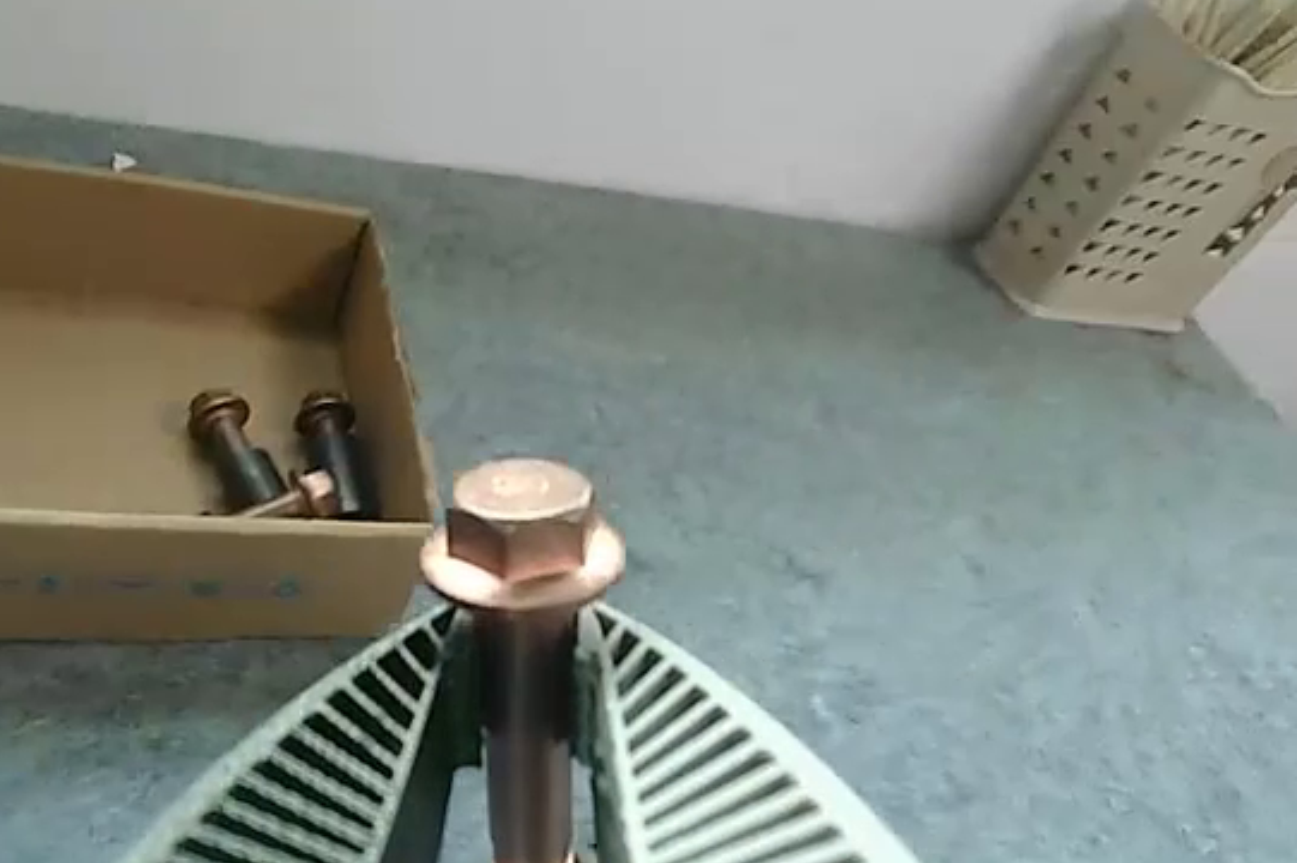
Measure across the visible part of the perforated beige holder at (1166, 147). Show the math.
Actual size ~ 15.9 cm
Opposite edges: (1071, 320), (1237, 70)
Size in pixels = sqrt((1237 - 1071)**2 + (320 - 70)**2) = 300 px
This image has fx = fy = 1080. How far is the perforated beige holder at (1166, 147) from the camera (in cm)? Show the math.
Depth = focal length * actual size / size in pixels = 1080 * 15.9 / 300 = 57.2 cm
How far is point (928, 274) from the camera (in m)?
0.663
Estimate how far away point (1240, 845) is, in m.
0.407
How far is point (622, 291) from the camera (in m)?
0.531
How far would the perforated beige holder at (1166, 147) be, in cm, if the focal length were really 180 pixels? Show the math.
Depth = focal length * actual size / size in pixels = 180 * 15.9 / 300 = 9.5 cm
